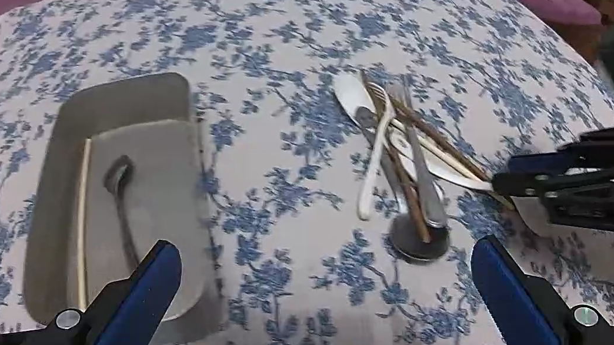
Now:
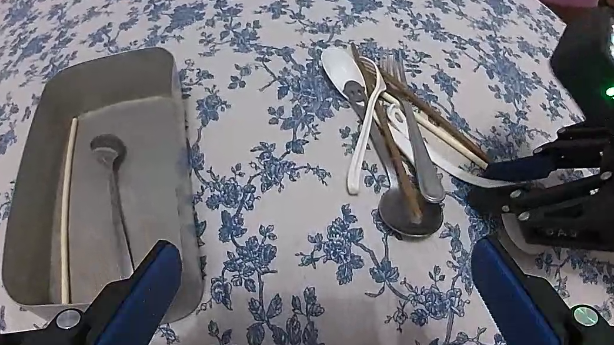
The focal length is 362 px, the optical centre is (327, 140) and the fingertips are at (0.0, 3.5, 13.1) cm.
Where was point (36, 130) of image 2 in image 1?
[53, 151]
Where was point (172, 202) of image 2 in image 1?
[188, 225]
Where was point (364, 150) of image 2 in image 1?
[375, 176]
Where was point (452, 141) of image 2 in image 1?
[458, 166]
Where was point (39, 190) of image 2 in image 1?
[54, 211]
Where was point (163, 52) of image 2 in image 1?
[177, 77]
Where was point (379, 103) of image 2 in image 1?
[388, 129]
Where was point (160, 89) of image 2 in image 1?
[173, 112]
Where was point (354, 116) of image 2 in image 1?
[365, 142]
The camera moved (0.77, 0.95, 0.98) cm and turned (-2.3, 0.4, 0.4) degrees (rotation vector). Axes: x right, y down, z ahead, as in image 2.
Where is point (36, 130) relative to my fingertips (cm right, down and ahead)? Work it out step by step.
In image 1: (53, 151)
Lens distortion: too large to triangulate
Depth by eye ≈ 21.1 cm
Right of the camera ≈ -22.2 cm
Down from the camera ≈ -0.7 cm
Offset = (right, down, depth) - fingertips = (-22.2, -0.7, 21.1) - (0.0, 3.5, 13.1) = (-22.2, -4.2, 8.0) cm
Between the fingers? no
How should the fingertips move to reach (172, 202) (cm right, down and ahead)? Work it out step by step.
In image 1: (188, 225)
Lens distortion: too large to triangulate
Depth by eye ≈ 23.9 cm
Right of the camera ≈ -11.1 cm
Down from the camera ≈ 4.5 cm
Offset = (right, down, depth) - fingertips = (-11.1, 4.5, 23.9) - (0.0, 3.5, 13.1) = (-11.1, 1.0, 10.8) cm
Between the fingers? no
